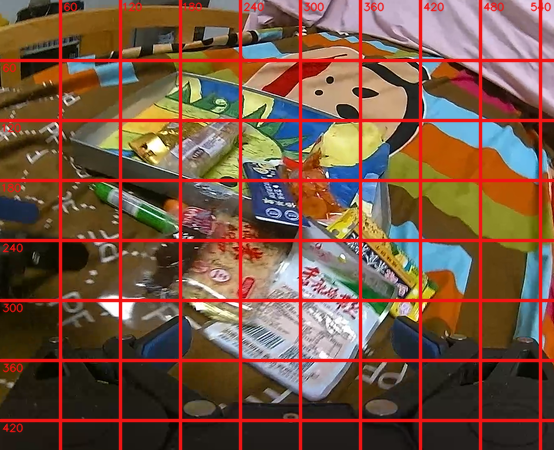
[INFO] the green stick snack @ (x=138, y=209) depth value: 0.275 m
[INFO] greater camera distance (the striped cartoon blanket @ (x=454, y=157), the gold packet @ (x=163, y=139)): The striped cartoon blanket
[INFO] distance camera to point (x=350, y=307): 0.236 m
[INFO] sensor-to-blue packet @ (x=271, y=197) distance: 0.267 m
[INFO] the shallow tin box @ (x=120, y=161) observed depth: 0.285 m
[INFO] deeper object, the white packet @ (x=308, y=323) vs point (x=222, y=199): Point (x=222, y=199)
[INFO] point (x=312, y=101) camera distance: 0.512 m
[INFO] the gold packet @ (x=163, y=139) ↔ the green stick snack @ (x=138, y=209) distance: 0.117 m
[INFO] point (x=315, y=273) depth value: 0.259 m
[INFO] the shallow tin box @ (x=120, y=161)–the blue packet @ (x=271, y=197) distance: 0.161 m
